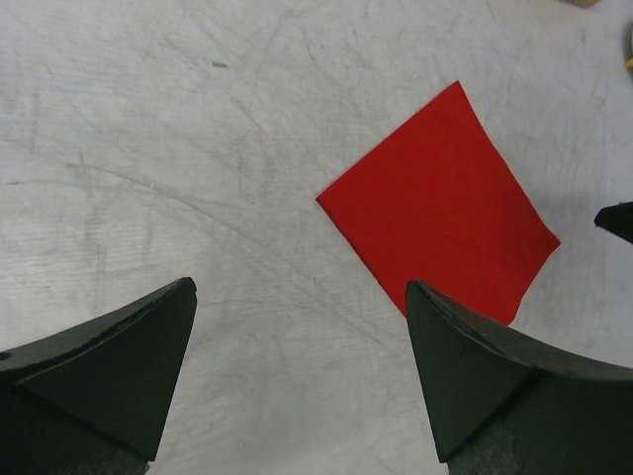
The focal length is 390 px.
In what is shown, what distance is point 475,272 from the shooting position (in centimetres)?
35.7

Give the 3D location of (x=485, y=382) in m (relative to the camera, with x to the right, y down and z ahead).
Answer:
(0.036, 0.029, 0.081)

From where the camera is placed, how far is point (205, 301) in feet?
0.831

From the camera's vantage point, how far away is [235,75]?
28.4cm

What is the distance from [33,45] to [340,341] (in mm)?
276

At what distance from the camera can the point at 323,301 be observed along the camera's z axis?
0.289 m

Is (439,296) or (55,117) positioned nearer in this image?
(439,296)

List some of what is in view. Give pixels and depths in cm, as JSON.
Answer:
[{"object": "paper napkin", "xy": [445, 208], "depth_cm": 35.2}]

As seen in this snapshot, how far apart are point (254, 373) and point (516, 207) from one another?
1.004 ft

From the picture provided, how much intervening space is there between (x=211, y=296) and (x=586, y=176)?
1.477 ft

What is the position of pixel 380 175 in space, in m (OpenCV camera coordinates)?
(0.055, -0.056, 0.326)

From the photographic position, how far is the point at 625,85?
52.0 cm

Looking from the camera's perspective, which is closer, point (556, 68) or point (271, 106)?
point (271, 106)

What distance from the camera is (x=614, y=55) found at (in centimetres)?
52.0

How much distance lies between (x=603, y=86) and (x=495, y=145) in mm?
240

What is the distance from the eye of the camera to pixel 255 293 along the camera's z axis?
26.8 centimetres

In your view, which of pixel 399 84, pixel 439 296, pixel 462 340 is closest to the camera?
pixel 462 340

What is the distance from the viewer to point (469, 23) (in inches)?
15.85
